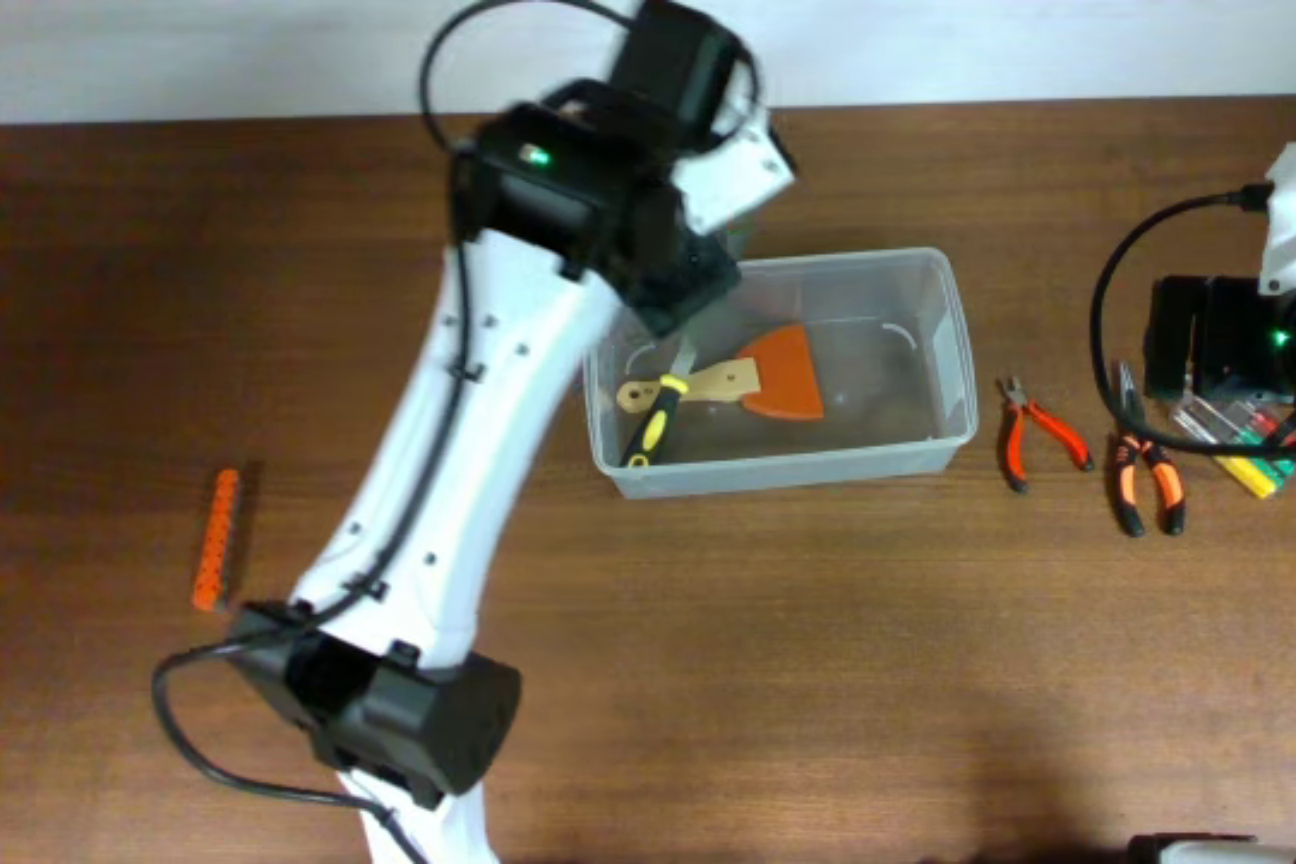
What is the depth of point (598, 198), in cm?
45.1
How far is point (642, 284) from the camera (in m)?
0.641
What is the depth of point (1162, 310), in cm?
60.0
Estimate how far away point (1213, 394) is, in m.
0.582
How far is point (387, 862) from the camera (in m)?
0.595
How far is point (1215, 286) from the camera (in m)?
0.579
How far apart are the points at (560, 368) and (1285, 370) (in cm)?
35.6
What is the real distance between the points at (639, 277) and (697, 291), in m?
0.040
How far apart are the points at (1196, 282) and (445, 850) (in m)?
0.508
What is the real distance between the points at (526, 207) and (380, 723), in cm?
21.4
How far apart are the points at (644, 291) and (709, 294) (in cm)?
4.3
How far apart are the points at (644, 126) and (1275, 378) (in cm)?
34.2
